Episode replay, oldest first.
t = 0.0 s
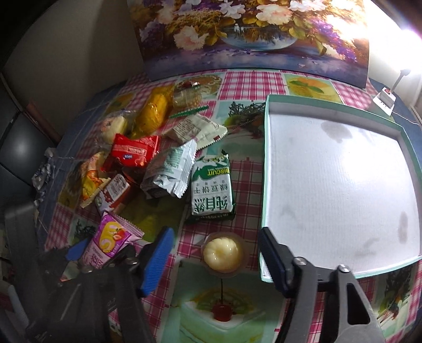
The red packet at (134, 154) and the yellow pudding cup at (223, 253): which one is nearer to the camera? The yellow pudding cup, I think.
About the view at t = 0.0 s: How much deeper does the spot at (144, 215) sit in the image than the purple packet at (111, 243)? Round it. It's 5cm deeper.
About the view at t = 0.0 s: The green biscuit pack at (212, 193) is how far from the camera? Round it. Close to 16cm.
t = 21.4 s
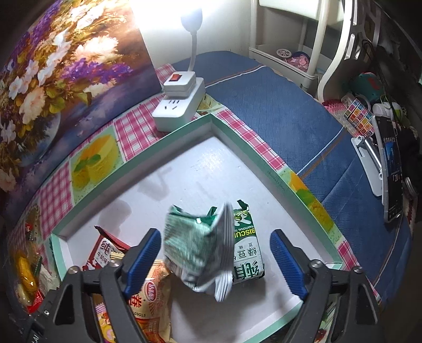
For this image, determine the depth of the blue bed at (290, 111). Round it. It's about 23cm away.
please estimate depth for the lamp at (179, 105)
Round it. Estimated at 20cm.
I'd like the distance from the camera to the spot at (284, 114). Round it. Estimated at 23cm.
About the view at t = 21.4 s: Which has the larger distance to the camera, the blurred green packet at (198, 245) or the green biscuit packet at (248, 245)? The green biscuit packet is farther.
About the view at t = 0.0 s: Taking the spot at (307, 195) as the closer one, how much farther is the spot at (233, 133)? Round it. Something like 6cm.
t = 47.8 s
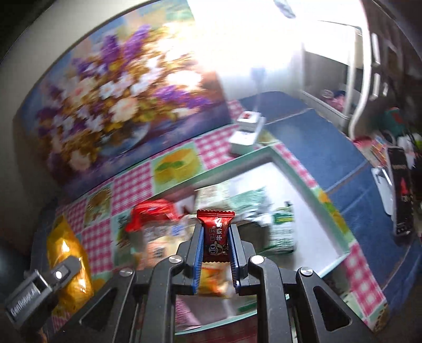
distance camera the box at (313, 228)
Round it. Approximately 21cm.
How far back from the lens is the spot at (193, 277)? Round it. Roughly 7cm.
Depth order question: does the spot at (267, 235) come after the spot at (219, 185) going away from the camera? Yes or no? No
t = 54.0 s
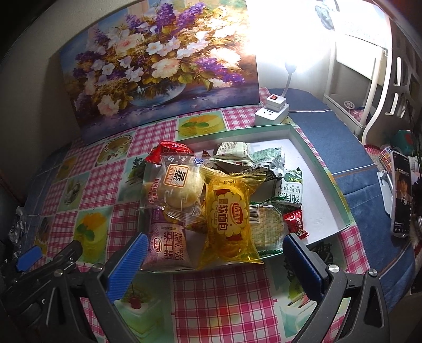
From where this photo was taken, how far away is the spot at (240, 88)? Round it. Its depth is about 39cm.
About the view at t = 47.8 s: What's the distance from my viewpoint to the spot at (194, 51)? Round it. Approximately 28cm.
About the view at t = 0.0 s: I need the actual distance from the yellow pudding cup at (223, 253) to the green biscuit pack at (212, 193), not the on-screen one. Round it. About 6cm, straight-line.
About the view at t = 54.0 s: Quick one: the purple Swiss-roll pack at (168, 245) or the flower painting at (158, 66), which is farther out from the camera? That's the flower painting.
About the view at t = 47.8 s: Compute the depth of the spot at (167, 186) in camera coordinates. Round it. The spot at (167, 186) sits about 33cm away.
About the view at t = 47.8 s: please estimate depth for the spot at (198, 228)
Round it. Depth: 11cm.
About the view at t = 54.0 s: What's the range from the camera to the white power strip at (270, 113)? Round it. Maybe 33cm.
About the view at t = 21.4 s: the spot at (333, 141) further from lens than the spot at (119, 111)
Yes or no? No
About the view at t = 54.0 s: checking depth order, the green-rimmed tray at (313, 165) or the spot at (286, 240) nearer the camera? The spot at (286, 240) is nearer.
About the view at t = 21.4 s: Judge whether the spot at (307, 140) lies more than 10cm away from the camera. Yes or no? Yes
